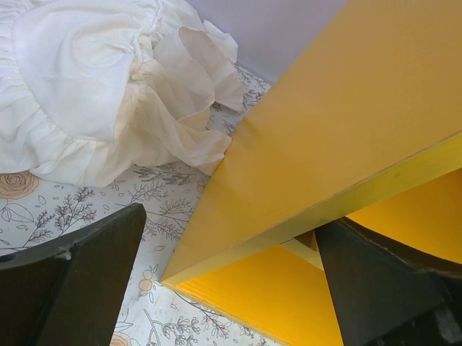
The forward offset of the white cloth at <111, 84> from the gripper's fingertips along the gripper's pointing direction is 13 centimeters.
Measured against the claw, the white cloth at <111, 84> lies left.
